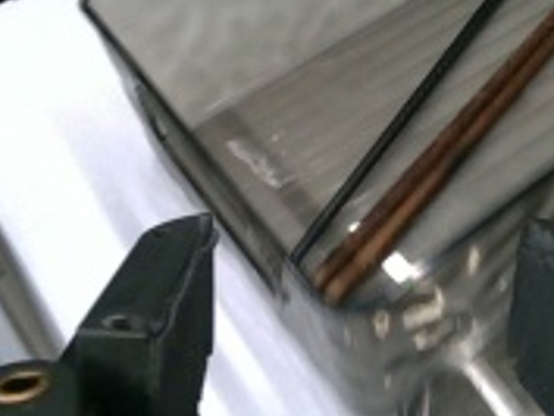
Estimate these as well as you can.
Would you say the surface at x=73, y=111 is behind the surface at x=277, y=329, depth-wise, from the camera's view? Write 1 for yes and 0 for no. Answer: 1
Could you estimate how far the surface at x=355, y=351 is from the camera in m? Answer: 0.160 metres
Distance of the surface at x=461, y=292 from the lens in m? Answer: 0.158 metres
How far apart are the surface at x=32, y=151 and the surface at x=461, y=292 in real space, point to point in m? Answer: 0.213 metres
